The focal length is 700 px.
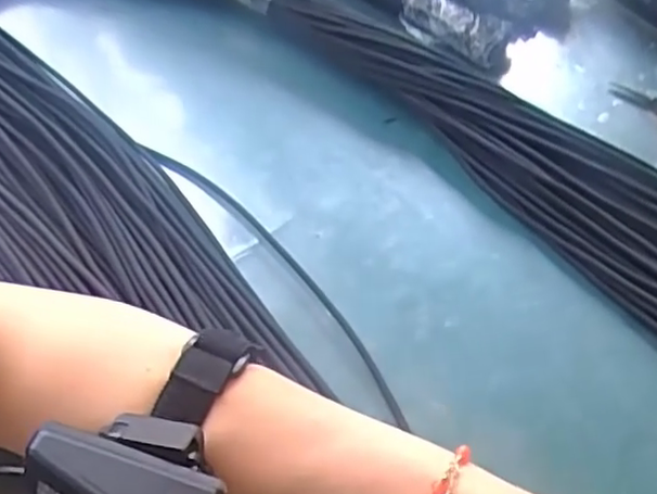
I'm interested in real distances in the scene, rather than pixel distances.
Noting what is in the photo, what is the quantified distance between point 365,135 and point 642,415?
0.254 metres

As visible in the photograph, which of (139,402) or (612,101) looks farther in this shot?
(612,101)

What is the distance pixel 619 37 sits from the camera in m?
0.569

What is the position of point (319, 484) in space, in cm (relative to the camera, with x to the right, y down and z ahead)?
(-0.3, 9.2, 26.9)

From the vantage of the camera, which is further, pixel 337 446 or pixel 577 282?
pixel 577 282

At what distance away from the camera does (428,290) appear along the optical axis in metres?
0.404

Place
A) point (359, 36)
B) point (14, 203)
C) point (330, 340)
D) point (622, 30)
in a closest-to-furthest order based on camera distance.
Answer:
point (330, 340)
point (14, 203)
point (359, 36)
point (622, 30)

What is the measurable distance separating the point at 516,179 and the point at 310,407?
236 mm

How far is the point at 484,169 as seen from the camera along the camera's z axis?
45.8cm

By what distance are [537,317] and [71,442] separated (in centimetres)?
25.5

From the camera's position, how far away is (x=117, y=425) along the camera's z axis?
26.3 cm

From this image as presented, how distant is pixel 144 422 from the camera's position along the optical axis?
0.868 ft

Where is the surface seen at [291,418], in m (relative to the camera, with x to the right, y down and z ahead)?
(-0.014, 0.067, 0.276)

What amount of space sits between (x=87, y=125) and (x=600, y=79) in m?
0.368

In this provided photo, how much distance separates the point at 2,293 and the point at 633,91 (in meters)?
0.449

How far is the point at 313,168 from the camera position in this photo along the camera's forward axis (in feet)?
1.541

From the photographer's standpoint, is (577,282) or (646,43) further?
(646,43)

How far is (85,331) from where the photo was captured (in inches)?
11.55

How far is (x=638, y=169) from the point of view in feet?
1.454

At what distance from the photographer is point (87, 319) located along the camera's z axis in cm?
30.1

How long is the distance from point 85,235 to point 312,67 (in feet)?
0.706

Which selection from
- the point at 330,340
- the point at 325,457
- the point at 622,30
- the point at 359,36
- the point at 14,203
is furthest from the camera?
the point at 622,30

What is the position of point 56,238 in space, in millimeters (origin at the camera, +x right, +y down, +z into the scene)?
(-156, -5, 420)
